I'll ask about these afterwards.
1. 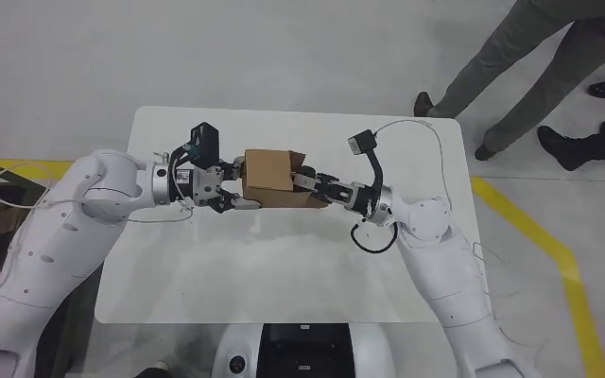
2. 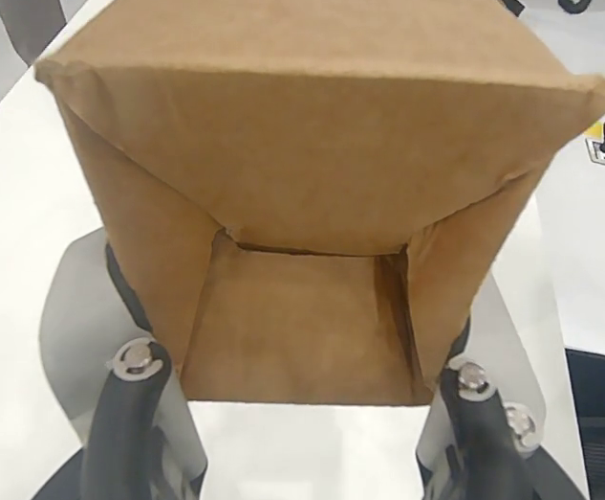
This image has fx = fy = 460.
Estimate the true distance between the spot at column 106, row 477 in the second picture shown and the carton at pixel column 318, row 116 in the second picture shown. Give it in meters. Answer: roughly 0.065 m
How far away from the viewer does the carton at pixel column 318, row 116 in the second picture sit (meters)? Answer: roughly 0.069 m
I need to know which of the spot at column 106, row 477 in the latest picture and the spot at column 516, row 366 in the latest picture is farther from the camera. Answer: the spot at column 516, row 366 in the latest picture
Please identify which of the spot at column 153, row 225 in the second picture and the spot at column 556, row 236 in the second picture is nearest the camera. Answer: the spot at column 153, row 225 in the second picture
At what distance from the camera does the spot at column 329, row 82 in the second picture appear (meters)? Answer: roughly 0.065 m
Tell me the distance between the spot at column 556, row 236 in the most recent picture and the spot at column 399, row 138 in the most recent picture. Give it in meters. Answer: roughly 1.464 m
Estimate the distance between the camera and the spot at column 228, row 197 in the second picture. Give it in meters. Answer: roughly 0.082 m
